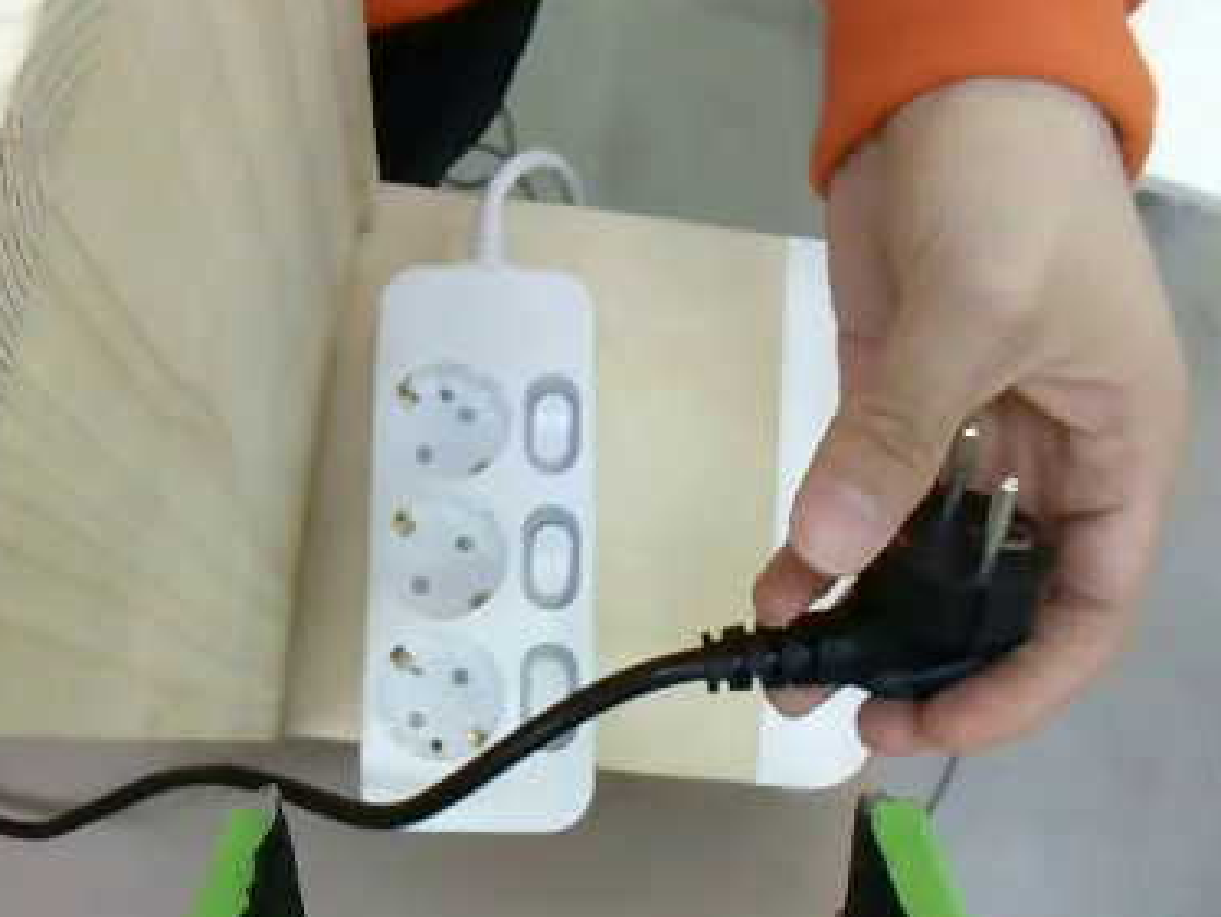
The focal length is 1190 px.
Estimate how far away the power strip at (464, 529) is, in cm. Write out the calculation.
Actual size ≈ 6.7 cm
Opposite edges: (371, 527), (593, 533)
Apparent size = √((593 - 371)² + (533 - 527)²) = 222 px
Depth = focal length × actual size / apparent size = 1190 × 6.7 / 222 = 35.9 cm
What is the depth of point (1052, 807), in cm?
136.7
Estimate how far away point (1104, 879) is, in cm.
135.5
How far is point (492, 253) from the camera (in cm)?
38.5
